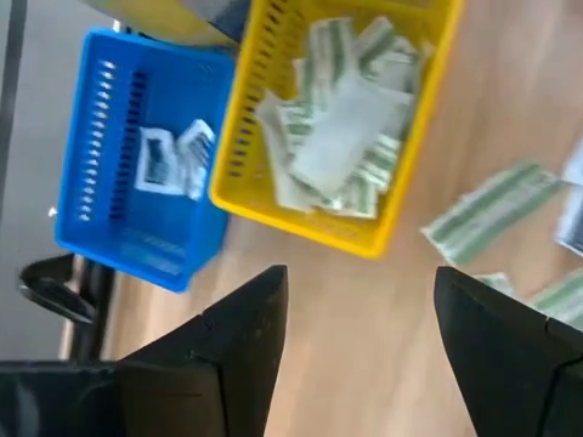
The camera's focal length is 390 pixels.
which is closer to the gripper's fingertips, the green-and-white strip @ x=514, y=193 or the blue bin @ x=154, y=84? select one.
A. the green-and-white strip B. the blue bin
A.
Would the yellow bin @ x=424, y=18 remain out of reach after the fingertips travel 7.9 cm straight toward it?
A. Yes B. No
A.
